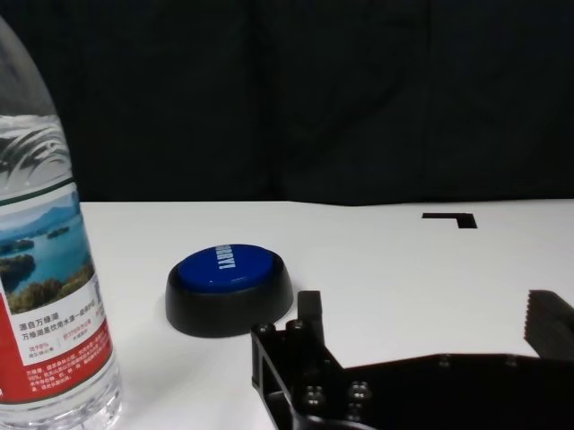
the surface at (150, 210) range from camera: 24.0 inches
range to the surface at (385, 328): 13.4 inches
camera depth of the surface at (51, 275): 8.9 inches
depth at the surface at (284, 146): 23.1 inches
depth reading for the surface at (162, 391): 11.6 inches
the surface at (530, 68) depth from viewpoint: 19.1 inches
range to the surface at (304, 167): 22.9 inches
